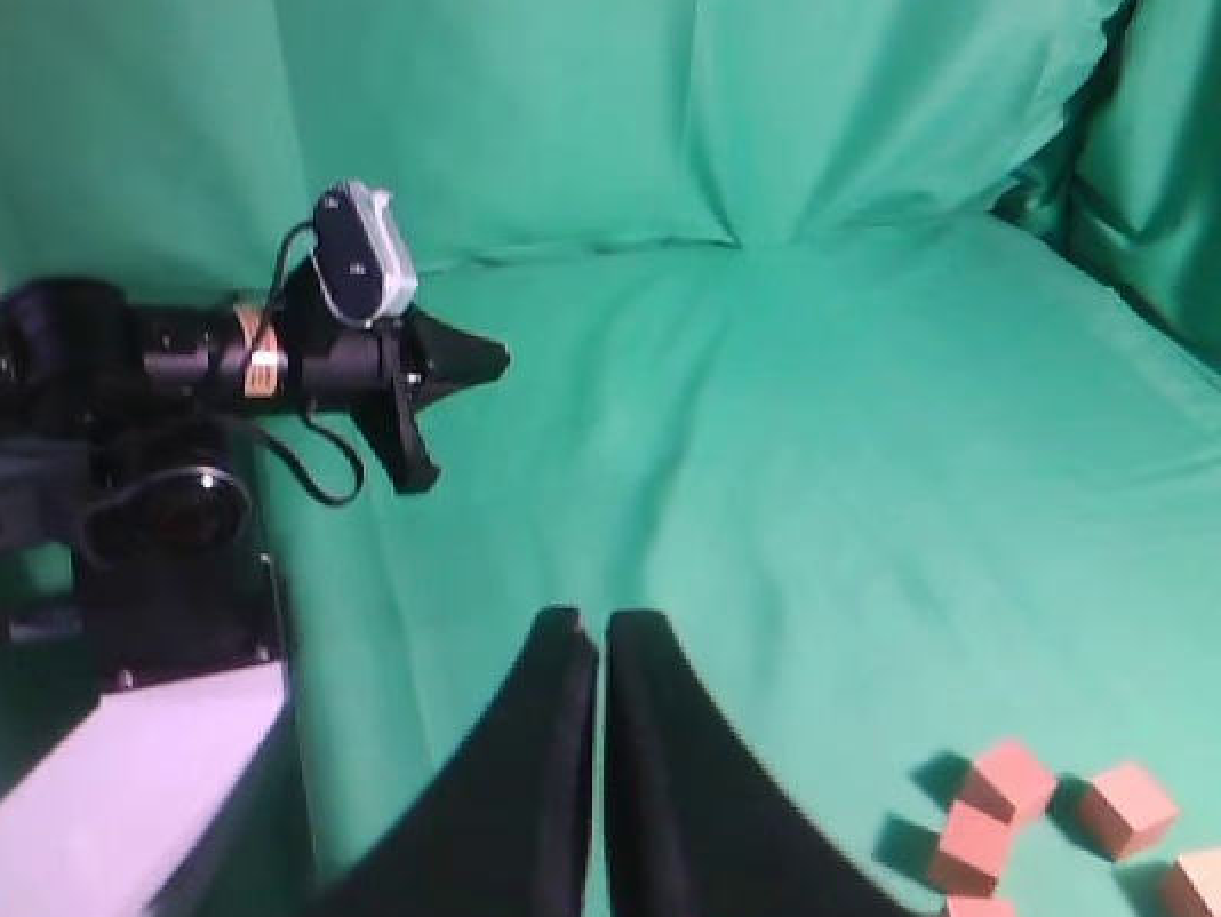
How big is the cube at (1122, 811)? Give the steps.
Real size ~ 4.1 cm
Edge pixels: (1092, 833), (1159, 786)
Size in the image = sqrt((1159 - 1092)**2 + (833 - 786)**2) = 82 px
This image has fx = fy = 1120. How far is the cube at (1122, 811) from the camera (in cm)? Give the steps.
Distance = focal length * real size / size in the image = 1120 * 4.1 / 82 = 56.0 cm
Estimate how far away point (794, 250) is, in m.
1.06
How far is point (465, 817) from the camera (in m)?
0.08
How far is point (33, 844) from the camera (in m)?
0.55
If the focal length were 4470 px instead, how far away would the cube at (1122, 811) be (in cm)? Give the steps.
Distance = focal length * real size / size in the image = 4470 * 4.1 / 82 = 223.5 cm
